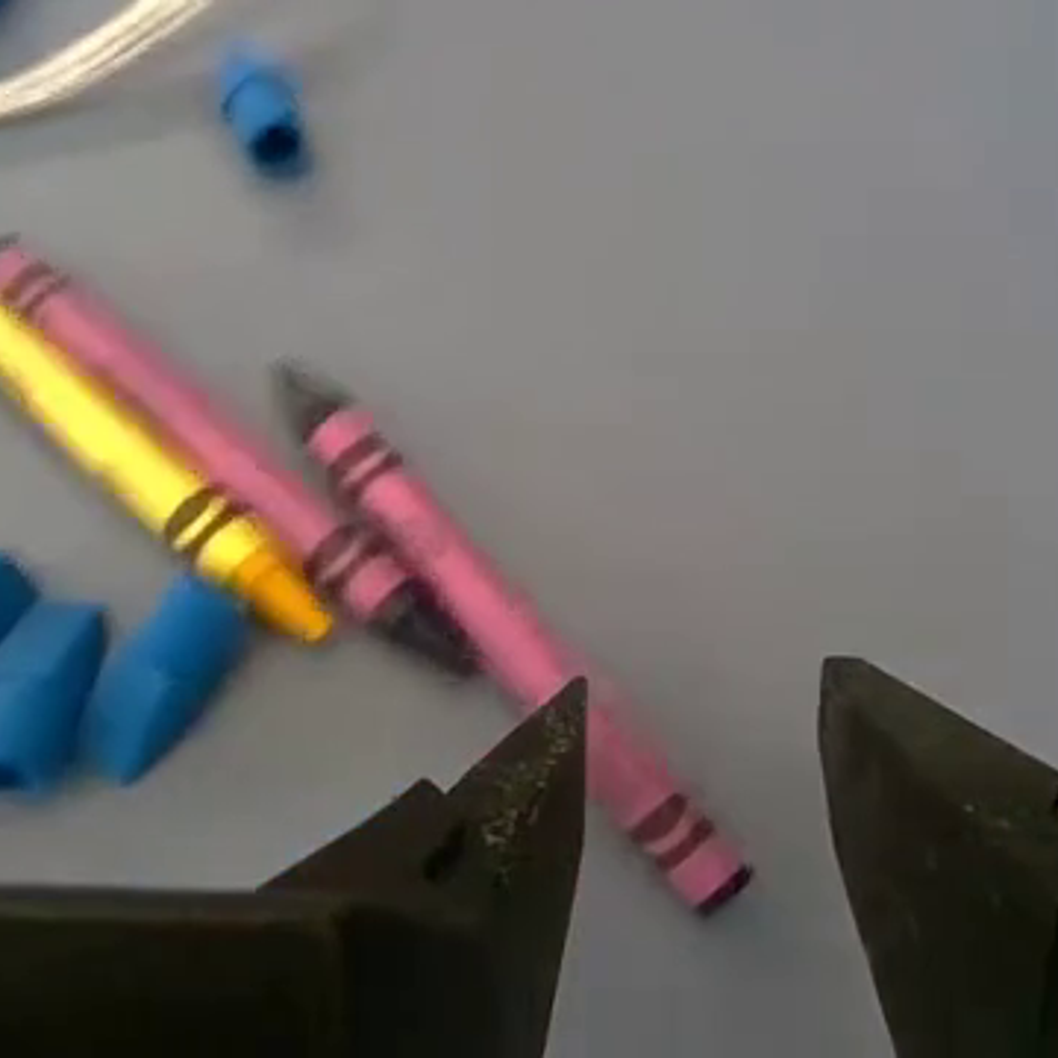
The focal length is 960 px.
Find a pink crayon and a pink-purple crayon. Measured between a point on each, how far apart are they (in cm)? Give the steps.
Pink crayon: pixel (530, 662), depth ≈ 11.9 cm
Pink-purple crayon: pixel (354, 568), depth ≈ 12.2 cm
Difference in the image plane ≈ 2.6 cm
Depth difference = 12.2 − 11.9 = 0.3 cm
Straight-line distance = √(difference in the image plane² + depth difference²) = √(2.6² + 0.3²) = 2.6 cm
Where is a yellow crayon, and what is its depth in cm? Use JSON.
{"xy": [177, 501], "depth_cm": 12.2}
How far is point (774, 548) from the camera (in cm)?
13.7
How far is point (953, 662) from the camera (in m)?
0.132
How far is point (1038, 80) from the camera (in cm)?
18.7
